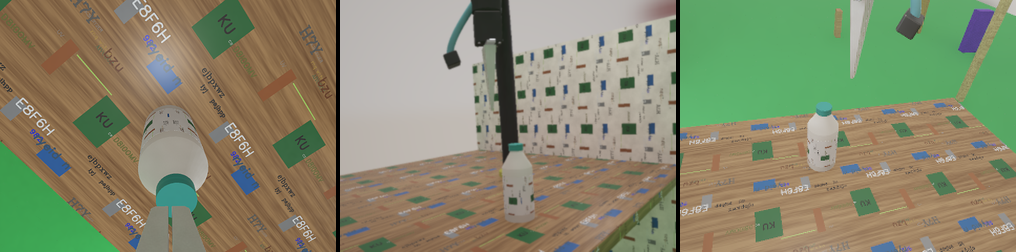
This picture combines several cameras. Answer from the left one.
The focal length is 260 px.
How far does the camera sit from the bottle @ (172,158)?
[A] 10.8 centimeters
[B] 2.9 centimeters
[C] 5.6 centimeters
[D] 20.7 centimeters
D
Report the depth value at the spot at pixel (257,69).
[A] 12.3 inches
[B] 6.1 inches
A
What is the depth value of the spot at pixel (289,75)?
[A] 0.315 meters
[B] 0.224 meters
A
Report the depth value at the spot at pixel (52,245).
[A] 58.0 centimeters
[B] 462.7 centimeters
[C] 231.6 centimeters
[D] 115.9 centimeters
D
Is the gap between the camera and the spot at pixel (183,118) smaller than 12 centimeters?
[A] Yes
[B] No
B
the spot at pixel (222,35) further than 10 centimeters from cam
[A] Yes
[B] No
A
